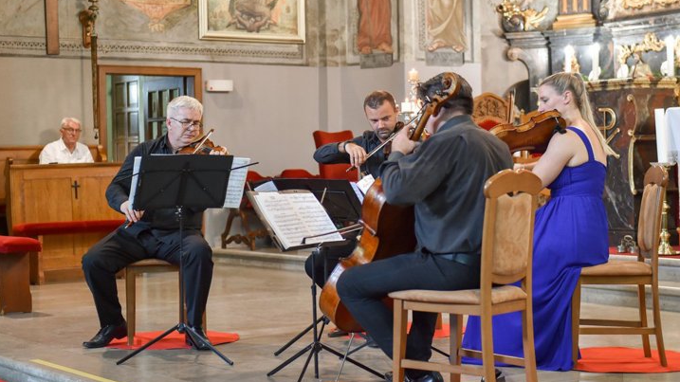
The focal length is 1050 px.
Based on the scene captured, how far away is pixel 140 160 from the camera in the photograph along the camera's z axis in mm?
4861

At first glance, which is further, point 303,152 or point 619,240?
point 303,152

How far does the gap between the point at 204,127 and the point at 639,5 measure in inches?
194

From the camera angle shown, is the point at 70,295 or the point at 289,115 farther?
the point at 289,115

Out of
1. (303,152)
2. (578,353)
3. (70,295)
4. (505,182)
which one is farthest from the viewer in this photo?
(303,152)

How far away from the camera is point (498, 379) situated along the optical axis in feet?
14.3

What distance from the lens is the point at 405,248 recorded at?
13.7 feet

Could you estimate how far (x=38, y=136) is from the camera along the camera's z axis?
10.6 m

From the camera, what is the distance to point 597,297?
731 centimetres

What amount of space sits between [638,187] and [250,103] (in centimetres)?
502

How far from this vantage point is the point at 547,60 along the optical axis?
12162 mm

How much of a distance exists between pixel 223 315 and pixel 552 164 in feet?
9.01

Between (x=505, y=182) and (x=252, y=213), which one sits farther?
(x=252, y=213)

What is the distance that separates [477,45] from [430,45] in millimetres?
570

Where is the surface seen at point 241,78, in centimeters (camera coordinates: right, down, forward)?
(-113, -129, 1206)

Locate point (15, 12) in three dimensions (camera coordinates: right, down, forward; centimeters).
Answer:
(-321, -176, 1043)

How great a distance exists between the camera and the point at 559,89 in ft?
16.2

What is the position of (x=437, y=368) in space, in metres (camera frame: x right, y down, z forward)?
(0.35, 0.63, 3.76)

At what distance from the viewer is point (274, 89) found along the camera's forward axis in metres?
12.3

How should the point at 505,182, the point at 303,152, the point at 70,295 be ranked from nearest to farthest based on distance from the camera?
the point at 505,182, the point at 70,295, the point at 303,152

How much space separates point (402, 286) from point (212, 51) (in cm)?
833

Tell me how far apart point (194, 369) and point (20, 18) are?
259 inches

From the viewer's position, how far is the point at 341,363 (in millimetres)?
4862
